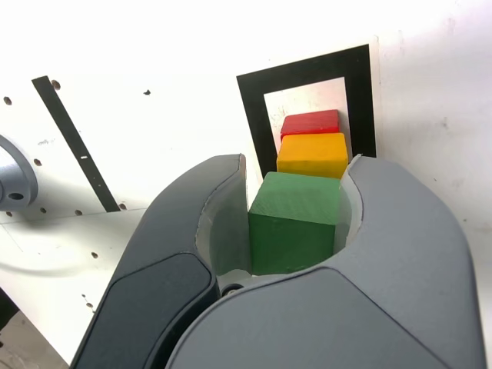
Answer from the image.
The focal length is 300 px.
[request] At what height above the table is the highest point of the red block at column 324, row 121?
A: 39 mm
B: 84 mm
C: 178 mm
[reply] A
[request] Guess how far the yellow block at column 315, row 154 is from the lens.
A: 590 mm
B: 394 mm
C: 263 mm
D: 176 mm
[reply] D
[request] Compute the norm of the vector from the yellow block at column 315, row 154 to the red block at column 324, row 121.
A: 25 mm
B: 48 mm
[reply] B
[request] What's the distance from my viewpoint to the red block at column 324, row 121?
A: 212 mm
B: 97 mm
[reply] A
